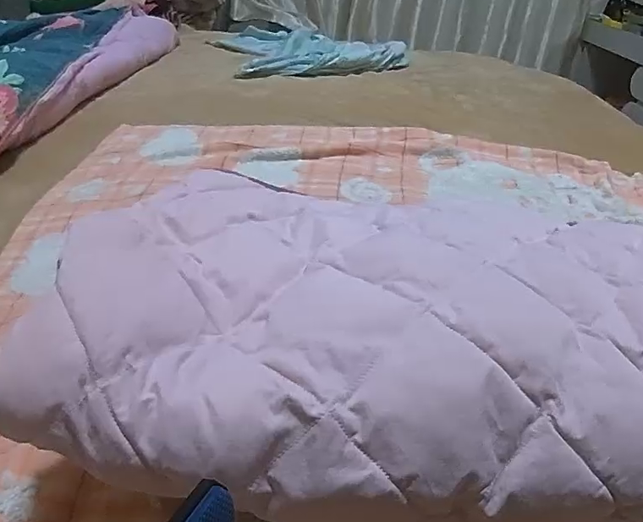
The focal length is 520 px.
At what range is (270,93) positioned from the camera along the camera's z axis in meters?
1.029

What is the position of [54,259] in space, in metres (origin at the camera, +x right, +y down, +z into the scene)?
(-0.280, -0.012, 0.493)

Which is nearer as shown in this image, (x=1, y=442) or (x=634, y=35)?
(x=1, y=442)

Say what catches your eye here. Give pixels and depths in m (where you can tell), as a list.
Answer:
- tan bedcover [530,90]
- pink quilted jacket [434,347]: 0.229 m

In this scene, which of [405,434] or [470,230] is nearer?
[405,434]

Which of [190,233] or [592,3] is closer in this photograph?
[190,233]

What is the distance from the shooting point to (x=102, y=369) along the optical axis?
0.203 meters

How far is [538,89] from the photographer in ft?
4.556

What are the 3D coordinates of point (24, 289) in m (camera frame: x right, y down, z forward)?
(-0.291, 0.015, 0.447)

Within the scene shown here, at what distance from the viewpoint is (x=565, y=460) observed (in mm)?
205

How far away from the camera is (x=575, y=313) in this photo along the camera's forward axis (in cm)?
26.5

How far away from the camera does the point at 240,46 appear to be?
1.455 m

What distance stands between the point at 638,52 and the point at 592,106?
1.223m

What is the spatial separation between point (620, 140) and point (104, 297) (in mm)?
1150

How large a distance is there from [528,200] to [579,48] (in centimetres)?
265.9

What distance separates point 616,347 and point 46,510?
1.105 feet

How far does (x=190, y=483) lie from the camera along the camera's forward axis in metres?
0.195

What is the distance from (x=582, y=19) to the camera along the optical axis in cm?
256.0
